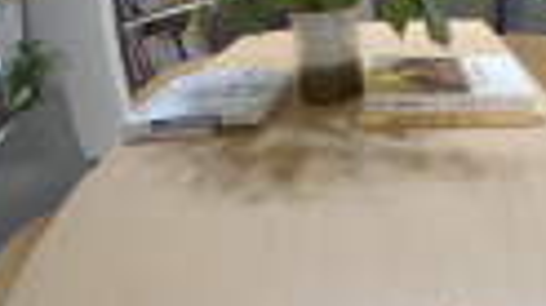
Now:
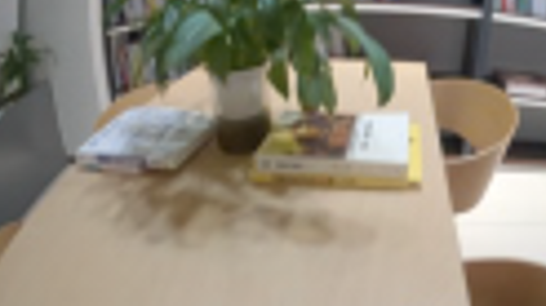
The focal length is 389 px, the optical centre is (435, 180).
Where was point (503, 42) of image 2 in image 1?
[538, 3]
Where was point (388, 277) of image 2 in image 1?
out of view
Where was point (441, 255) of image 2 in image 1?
out of view
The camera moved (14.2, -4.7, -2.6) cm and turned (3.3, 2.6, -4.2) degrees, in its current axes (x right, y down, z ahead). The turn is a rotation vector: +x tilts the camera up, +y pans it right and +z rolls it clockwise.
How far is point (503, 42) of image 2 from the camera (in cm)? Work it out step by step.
Match in image 1: (538, 3)
Lens distortion: too large to triangulate
Estimated depth: about 203.8 cm
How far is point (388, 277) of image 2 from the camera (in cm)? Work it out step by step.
Match in image 1: out of view, so can't triangulate
Estimated depth: about 37.7 cm
